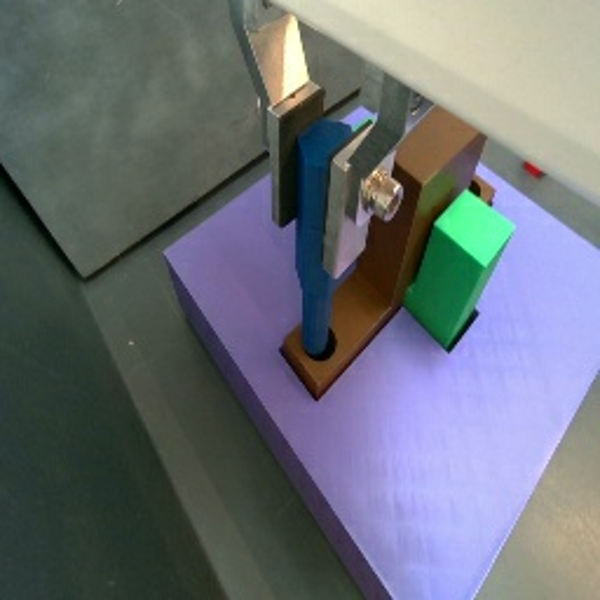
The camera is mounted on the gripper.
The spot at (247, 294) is 54 mm above the tabletop.
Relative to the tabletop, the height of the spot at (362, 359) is 54 mm.
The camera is 242 mm above the tabletop.
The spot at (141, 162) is 39 mm above the tabletop.
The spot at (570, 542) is 0 mm above the tabletop.
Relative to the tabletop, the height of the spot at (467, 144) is 133 mm.
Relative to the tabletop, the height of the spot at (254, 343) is 54 mm.
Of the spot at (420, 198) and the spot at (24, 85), the spot at (420, 198) is higher.
